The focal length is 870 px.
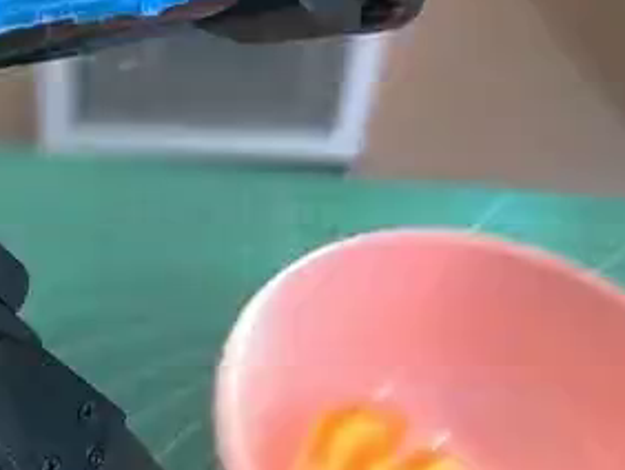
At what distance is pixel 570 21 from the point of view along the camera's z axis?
2518mm

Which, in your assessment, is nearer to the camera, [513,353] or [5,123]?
[513,353]

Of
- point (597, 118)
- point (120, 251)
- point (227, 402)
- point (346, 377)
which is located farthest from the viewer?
point (597, 118)

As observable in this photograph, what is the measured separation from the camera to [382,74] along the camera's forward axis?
211.5 cm

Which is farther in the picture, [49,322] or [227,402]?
[49,322]

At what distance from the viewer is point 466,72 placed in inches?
86.19

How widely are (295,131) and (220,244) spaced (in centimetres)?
124.4

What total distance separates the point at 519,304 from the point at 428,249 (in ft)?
0.154

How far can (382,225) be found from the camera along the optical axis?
21.19 inches

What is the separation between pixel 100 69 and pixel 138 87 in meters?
0.080

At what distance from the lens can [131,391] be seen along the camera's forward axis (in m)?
0.407

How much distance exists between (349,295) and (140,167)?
227 millimetres

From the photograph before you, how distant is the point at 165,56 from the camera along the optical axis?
5.255 feet

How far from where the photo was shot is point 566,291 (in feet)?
1.238

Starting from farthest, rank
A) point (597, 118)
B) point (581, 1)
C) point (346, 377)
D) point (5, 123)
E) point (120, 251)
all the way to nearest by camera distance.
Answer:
point (581, 1)
point (597, 118)
point (5, 123)
point (120, 251)
point (346, 377)

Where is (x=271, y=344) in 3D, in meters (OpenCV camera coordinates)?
(-0.016, 0.041, 0.331)

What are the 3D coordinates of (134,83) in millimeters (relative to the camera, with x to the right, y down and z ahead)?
(-341, -290, 1622)

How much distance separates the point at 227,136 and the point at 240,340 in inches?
55.60

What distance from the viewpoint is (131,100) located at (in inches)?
64.69

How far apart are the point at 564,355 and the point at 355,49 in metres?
1.269

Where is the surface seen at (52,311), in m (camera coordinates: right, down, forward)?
(-0.132, 0.039, 0.435)

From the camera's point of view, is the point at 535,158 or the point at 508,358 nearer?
the point at 508,358

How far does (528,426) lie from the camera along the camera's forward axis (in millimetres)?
382
